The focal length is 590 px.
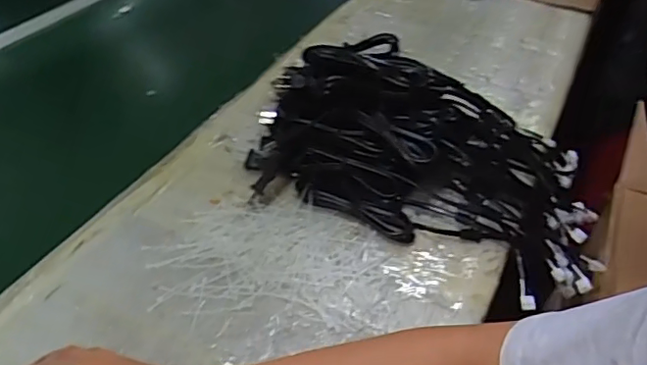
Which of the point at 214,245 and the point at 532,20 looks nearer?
the point at 214,245

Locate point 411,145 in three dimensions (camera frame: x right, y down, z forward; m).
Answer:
(0.100, -0.042, 0.673)

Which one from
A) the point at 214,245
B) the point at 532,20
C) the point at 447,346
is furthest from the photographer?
the point at 532,20

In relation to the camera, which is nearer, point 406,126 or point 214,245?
point 214,245

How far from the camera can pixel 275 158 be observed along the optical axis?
0.713 metres

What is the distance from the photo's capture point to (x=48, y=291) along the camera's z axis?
57.5 cm

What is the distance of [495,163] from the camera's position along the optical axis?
0.763 m

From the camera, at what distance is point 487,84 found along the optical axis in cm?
92.1

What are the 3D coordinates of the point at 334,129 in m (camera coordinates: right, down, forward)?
(0.013, -0.062, 0.690)

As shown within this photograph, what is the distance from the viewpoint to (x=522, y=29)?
1.096 m

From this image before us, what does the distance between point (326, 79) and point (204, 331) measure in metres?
0.303

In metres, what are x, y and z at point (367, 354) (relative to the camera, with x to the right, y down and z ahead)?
(0.035, 0.138, 0.475)

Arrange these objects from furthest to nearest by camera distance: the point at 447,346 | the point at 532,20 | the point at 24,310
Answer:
the point at 532,20, the point at 24,310, the point at 447,346

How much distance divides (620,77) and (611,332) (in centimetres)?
128.8

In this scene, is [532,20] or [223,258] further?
[532,20]

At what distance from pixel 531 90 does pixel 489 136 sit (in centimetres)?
19.9

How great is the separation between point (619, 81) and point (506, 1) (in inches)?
19.30

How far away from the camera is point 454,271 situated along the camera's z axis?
625 millimetres

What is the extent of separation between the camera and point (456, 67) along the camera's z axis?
0.981 metres

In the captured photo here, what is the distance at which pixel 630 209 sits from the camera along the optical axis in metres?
0.836

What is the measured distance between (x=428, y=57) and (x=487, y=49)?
0.120 meters

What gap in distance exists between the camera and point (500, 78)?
93.6cm

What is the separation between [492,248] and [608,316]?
0.277 m
